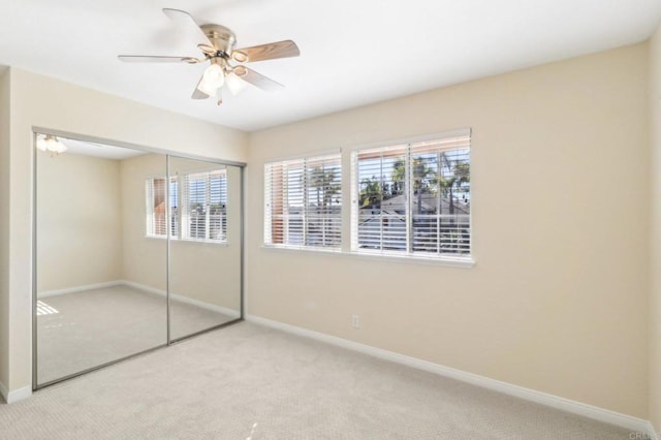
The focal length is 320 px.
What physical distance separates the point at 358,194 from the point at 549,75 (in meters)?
1.86

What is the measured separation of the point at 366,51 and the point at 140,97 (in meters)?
2.25

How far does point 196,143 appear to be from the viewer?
12.3 ft

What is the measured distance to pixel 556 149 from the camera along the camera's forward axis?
235cm

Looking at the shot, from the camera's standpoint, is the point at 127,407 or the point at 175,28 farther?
the point at 127,407

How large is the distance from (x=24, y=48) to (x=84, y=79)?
1.61 feet

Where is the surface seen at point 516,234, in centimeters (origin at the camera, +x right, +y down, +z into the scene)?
(146, 12, 250)

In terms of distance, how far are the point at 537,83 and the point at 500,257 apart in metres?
1.36

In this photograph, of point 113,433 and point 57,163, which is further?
point 57,163

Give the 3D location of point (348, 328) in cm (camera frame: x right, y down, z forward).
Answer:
(19, 116, 341)

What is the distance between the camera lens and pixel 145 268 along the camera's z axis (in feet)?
11.2

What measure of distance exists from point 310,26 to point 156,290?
3069mm

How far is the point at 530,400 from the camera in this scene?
243 cm

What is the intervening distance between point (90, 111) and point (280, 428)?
3075 mm

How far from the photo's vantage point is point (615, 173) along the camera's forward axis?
2.16m

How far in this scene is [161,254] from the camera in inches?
138

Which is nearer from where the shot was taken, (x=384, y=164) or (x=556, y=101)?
(x=556, y=101)

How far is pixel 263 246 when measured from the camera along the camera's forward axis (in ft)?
13.6

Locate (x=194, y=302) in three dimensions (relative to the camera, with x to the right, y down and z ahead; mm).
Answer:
(-1626, 983, 3818)

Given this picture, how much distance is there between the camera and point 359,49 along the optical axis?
7.22 ft

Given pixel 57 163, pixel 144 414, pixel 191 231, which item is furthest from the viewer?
pixel 191 231

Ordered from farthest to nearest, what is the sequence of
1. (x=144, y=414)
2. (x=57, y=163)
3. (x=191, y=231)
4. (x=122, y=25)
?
(x=191, y=231) → (x=57, y=163) → (x=144, y=414) → (x=122, y=25)

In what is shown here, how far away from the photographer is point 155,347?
338 cm
